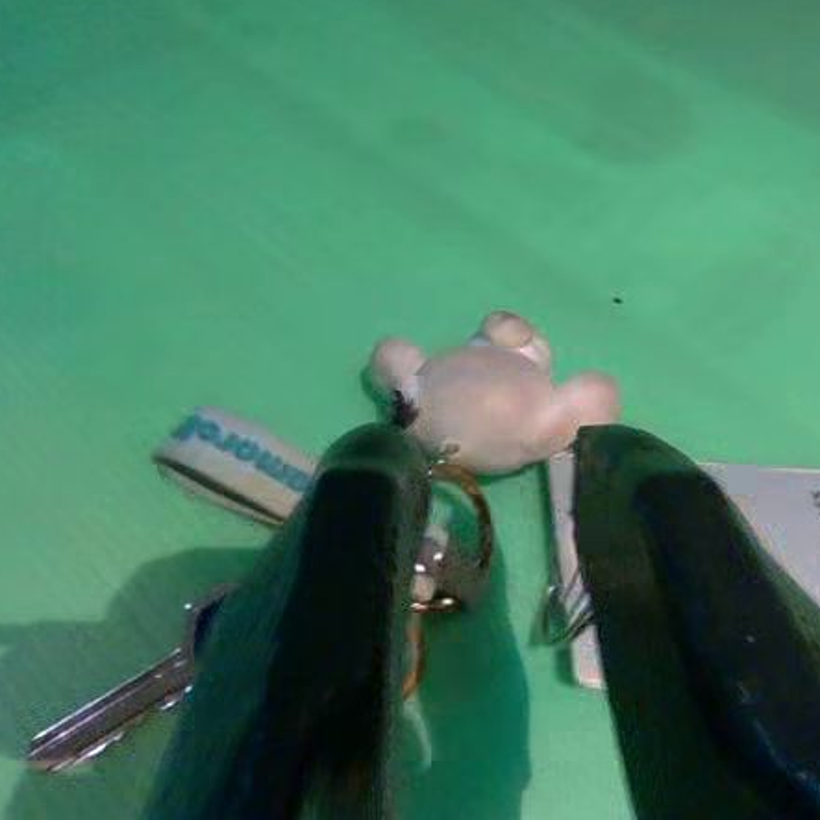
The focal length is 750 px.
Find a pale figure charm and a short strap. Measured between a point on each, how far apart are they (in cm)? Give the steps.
Pale figure charm: pixel (489, 395), depth ≈ 14.5 cm
Short strap: pixel (232, 458), depth ≈ 15.0 cm
Offset across the image ≈ 5.3 cm
Depth offset = 15.0 − 14.5 = 0.5 cm
Total distance = √(offset across the image² + depth offset²) = √(5.3² + 0.5²) = 5.3 cm
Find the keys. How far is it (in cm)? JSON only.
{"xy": [174, 682], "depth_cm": 12.7}
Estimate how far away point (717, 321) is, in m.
0.194
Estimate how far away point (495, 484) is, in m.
0.156
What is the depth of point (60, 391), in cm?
16.5
